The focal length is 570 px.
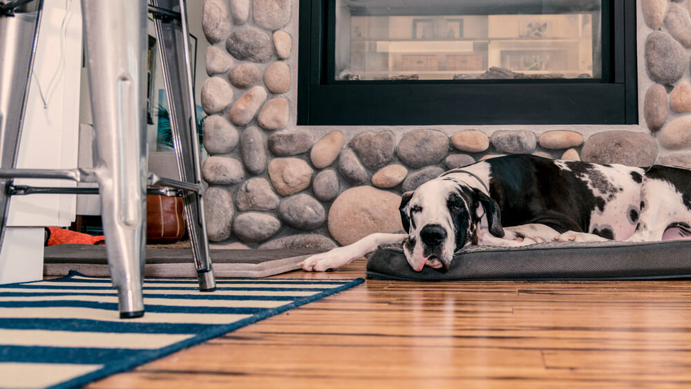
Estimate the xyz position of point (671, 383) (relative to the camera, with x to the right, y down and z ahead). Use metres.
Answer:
(0.31, 0.18, 0.55)

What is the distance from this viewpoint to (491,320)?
3.06 feet

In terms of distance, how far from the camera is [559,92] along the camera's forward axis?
8.79ft

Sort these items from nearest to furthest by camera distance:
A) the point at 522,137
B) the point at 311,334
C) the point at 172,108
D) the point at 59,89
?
1. the point at 311,334
2. the point at 172,108
3. the point at 59,89
4. the point at 522,137

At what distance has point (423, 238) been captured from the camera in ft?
5.26

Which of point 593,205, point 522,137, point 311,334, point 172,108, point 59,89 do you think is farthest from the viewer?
point 522,137

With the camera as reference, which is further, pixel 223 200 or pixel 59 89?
pixel 223 200

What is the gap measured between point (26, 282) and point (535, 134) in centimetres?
214

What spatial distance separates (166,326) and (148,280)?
85cm

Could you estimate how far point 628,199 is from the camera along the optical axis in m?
2.20

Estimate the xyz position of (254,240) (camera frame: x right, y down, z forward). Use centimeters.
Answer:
(-45, 23, 284)

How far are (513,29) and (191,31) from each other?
12.2 ft

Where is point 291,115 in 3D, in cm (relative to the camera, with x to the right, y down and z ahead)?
(-27, -39, 286)

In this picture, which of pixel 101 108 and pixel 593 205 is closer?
pixel 101 108

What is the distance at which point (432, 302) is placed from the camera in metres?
1.16

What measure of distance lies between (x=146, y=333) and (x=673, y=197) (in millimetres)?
1976

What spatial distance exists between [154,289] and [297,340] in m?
0.71

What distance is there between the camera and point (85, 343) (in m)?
0.70

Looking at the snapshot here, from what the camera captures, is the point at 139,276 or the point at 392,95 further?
the point at 392,95

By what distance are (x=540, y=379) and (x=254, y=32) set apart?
8.49 ft

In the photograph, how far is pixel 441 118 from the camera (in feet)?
9.00

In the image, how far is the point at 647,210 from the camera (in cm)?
208

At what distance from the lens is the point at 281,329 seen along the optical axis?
83cm
